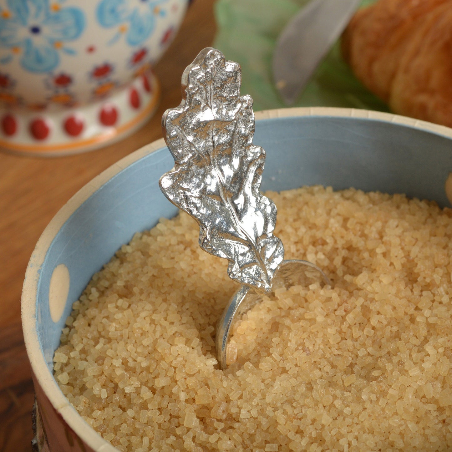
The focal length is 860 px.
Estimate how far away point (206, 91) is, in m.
0.175
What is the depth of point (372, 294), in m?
0.204
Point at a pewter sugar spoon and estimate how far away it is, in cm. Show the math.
Pixel: (227, 185)
Edge pixels: (198, 54), (225, 366)
Size in pixels = √((225 - 198)² + (366 - 54)²) = 313 px
Actual size ≈ 6.7 cm
Depth = focal length · actual size / size in pixels = 860 · 6.7 / 313 = 18.4 cm
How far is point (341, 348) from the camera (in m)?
0.194
